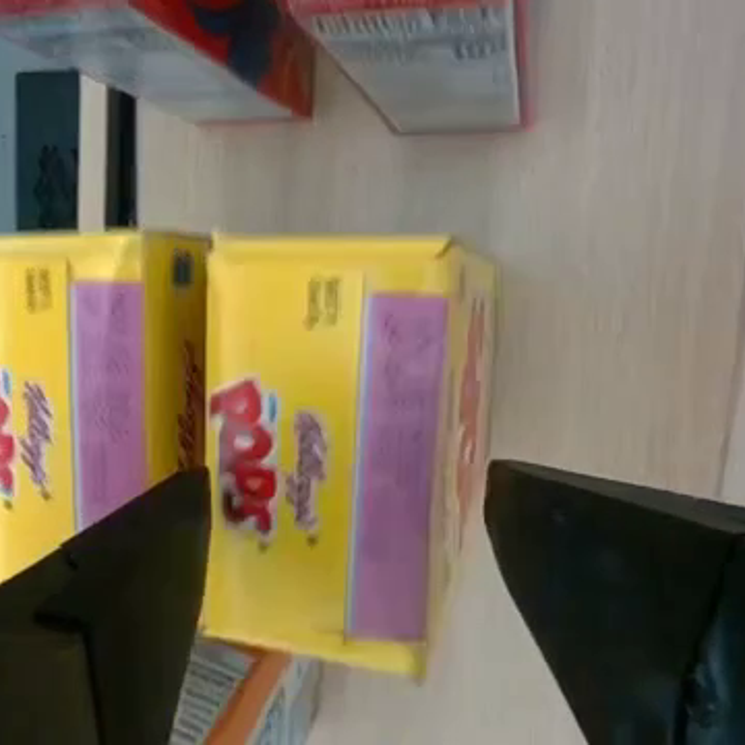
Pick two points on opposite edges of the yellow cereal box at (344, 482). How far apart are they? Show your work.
Actual span ≈ 6.7 cm
Opposite edges: (339, 663), (352, 236)
Span in the image = √((352 − 339)² + (663 − 236)²) = 427 px
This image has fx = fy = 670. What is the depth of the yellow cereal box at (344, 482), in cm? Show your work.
Depth = focal length × actual span / span in the image = 670 × 6.7 / 427 = 10.5 cm
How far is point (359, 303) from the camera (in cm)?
9.6
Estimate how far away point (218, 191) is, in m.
0.235
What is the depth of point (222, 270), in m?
0.105
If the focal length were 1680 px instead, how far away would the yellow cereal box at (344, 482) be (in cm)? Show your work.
Depth = focal length × actual span / span in the image = 1680 × 6.7 / 427 = 26.4 cm
